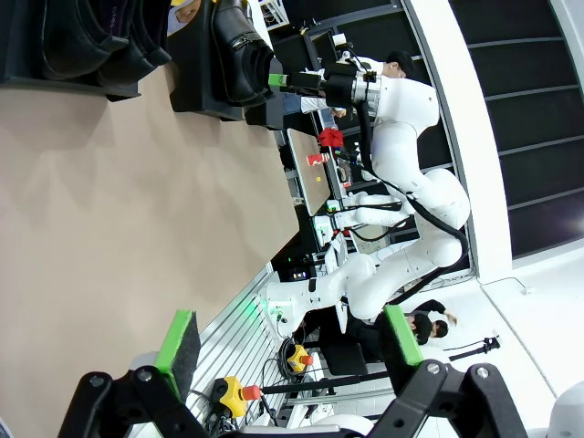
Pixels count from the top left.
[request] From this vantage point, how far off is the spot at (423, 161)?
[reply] Looks like 3.99m.
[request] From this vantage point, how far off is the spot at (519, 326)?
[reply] Looks like 2.74m.
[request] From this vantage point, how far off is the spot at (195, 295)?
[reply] Looks like 0.53m.
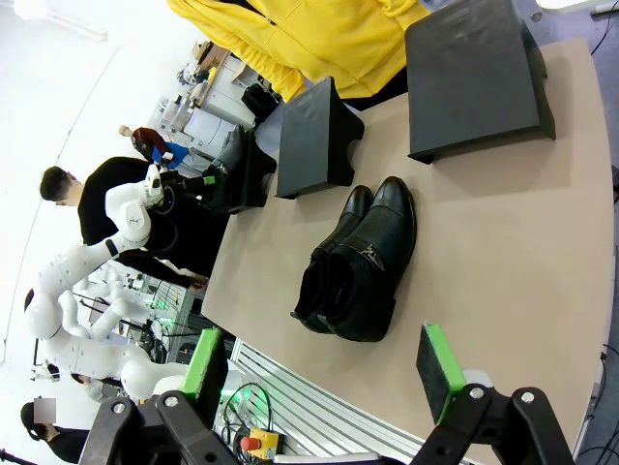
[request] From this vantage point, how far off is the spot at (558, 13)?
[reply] Looks like 0.45m.
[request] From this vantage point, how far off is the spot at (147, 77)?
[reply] Looks like 4.35m.
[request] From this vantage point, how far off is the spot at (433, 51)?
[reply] Looks like 0.47m.
